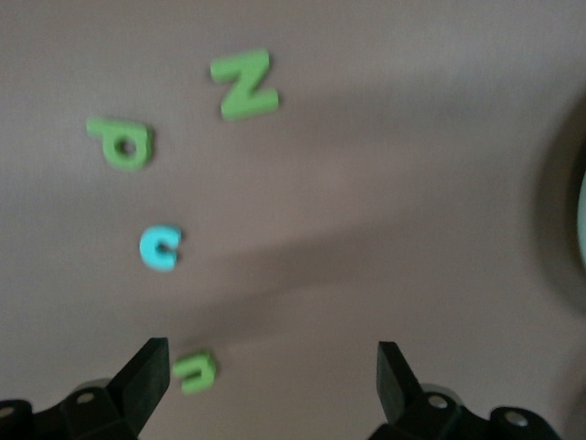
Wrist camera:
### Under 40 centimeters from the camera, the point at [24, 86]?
yes

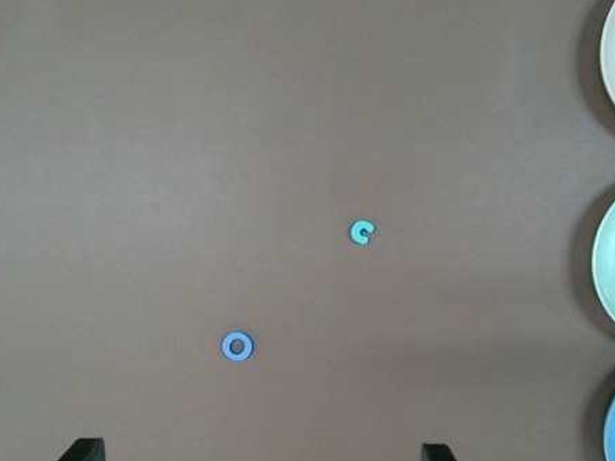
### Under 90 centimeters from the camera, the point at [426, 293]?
yes

